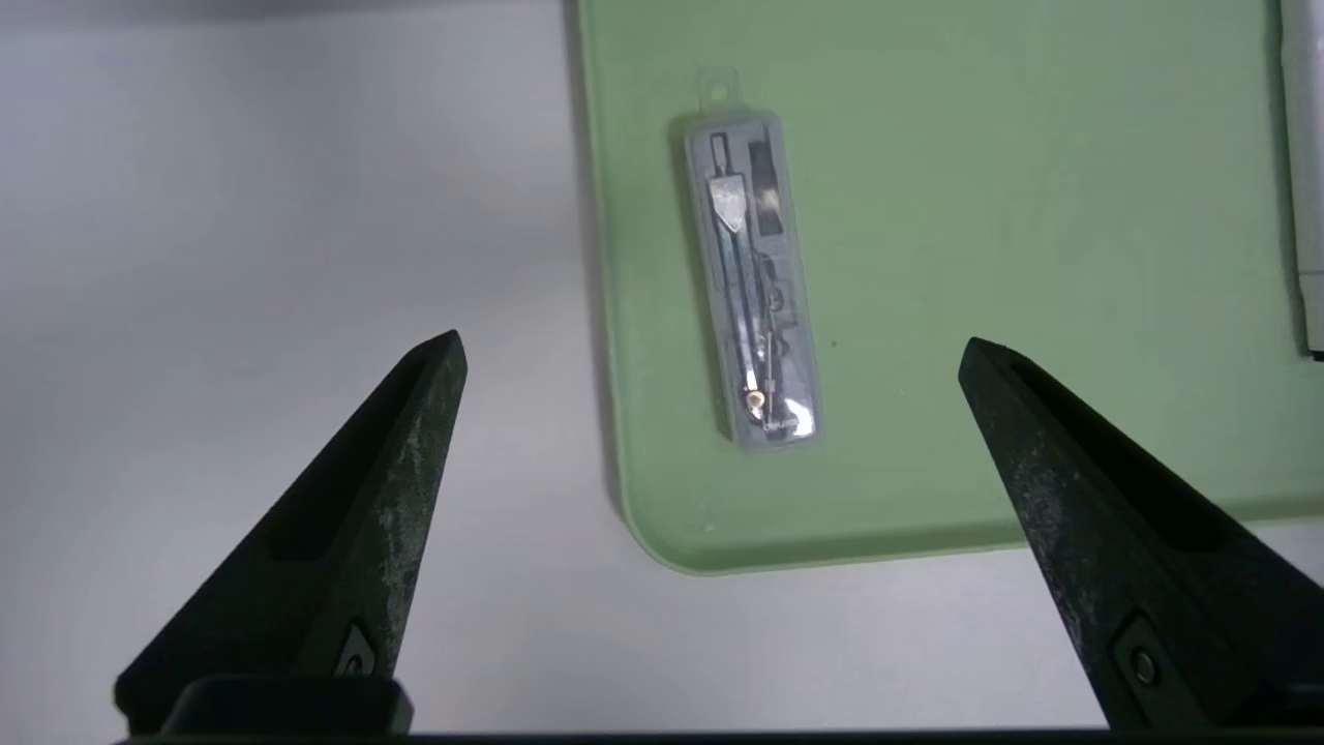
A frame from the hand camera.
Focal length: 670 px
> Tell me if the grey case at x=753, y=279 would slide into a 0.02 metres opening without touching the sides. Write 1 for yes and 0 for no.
0
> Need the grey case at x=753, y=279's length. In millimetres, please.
124
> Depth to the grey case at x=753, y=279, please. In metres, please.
0.25
